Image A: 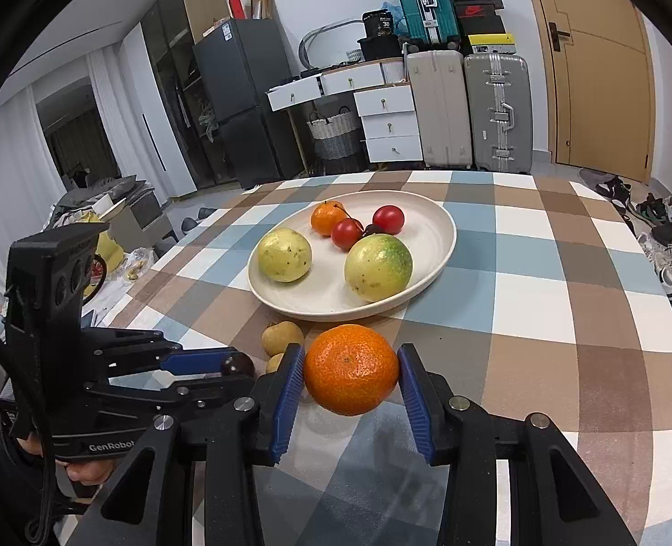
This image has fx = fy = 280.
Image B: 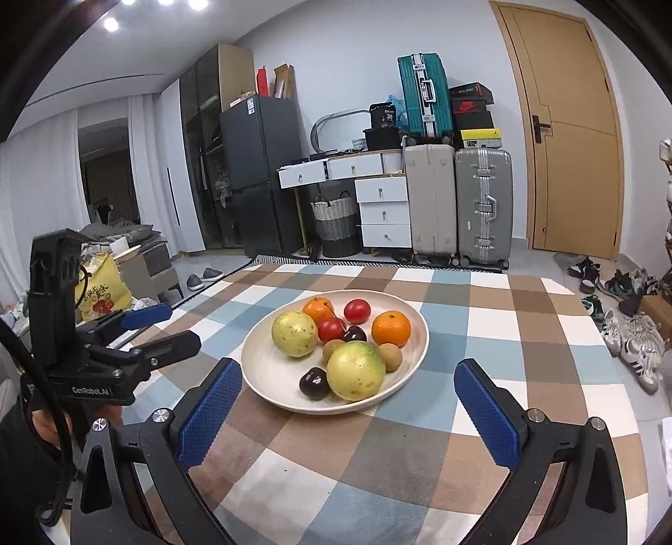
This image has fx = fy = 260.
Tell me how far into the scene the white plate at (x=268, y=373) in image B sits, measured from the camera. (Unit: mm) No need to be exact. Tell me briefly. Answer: 294 mm from the camera.
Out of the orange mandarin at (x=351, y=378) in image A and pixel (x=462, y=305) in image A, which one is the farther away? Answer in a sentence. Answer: It would be pixel (x=462, y=305) in image A.
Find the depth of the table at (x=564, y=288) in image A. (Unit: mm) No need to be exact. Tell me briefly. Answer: 196 mm or so.
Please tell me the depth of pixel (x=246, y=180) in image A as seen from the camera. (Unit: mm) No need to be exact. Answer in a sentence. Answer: The camera is 3094 mm from pixel (x=246, y=180) in image A.
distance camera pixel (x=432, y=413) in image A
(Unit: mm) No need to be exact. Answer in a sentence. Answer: It's about 71 mm away.
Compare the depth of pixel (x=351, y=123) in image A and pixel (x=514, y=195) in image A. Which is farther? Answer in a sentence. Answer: Pixel (x=351, y=123) in image A sits farther back.
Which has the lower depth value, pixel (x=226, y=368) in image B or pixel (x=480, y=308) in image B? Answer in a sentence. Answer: It's pixel (x=226, y=368) in image B.
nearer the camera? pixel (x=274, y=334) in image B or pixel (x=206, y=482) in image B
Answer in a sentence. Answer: Pixel (x=206, y=482) in image B sits closer.
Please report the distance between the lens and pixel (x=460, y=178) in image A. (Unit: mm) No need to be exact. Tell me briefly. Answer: Maybe 432 mm.
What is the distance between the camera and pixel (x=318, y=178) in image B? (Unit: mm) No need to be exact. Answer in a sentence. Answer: I'd estimate 2217 mm.
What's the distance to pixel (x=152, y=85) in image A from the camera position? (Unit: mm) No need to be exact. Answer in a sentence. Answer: The camera is 2679 mm from pixel (x=152, y=85) in image A.
